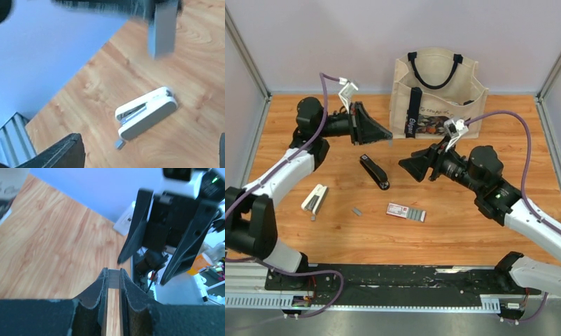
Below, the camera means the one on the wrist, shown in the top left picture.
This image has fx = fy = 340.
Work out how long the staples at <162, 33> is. 2.7 cm.
